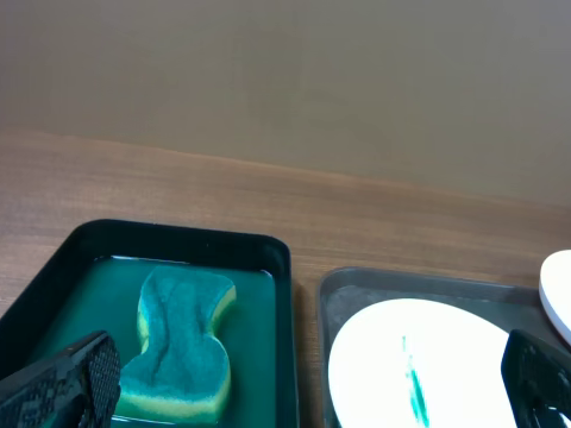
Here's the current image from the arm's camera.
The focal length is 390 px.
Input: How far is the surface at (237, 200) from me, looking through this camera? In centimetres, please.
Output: 50.3 centimetres.
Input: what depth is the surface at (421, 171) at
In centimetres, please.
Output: 61.8 centimetres.
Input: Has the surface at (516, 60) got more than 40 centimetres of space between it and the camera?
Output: Yes.
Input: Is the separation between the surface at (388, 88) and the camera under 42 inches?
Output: Yes.
